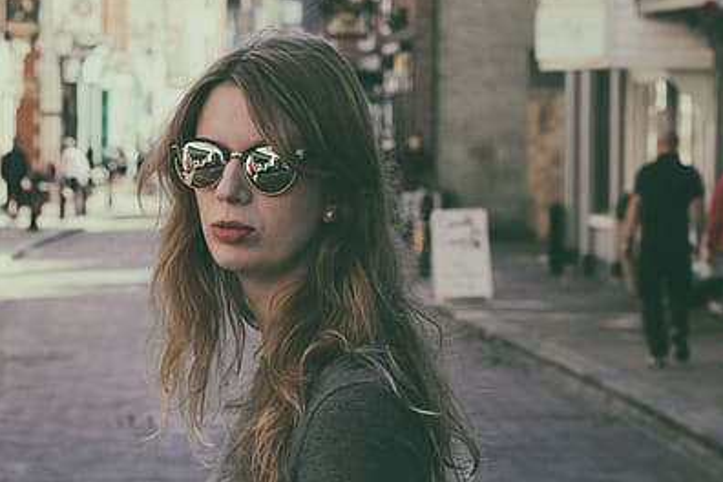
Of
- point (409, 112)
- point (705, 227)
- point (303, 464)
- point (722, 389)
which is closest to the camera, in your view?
point (303, 464)

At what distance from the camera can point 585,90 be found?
39645mm

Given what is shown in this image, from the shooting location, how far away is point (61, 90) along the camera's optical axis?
3063 inches

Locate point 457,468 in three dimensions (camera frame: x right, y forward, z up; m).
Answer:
(0.12, 3.46, -0.28)

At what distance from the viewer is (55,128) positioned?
251ft

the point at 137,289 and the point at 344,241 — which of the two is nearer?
the point at 344,241

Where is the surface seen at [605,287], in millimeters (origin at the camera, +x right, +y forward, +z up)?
(2921, 33614, -558)

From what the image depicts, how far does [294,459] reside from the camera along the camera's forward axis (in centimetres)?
320

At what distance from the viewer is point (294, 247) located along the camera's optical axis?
11.0 ft

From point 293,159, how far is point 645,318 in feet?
61.5

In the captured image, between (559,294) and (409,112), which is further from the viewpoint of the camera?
(409,112)

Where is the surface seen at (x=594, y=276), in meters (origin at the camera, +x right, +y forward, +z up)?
(3.00, 36.18, -0.46)

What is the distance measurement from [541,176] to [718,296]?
17.9m

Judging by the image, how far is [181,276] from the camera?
11.8ft

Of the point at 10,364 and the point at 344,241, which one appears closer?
the point at 344,241

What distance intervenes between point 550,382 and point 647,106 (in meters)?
14.9

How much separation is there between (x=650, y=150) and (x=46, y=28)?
139ft

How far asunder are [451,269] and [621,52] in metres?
4.19

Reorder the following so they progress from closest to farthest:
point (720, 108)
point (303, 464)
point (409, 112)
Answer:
1. point (303, 464)
2. point (720, 108)
3. point (409, 112)

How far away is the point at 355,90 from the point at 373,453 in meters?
0.47

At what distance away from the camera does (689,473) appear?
15.2 metres

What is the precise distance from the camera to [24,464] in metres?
15.4

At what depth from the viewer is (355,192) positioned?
3.37 meters
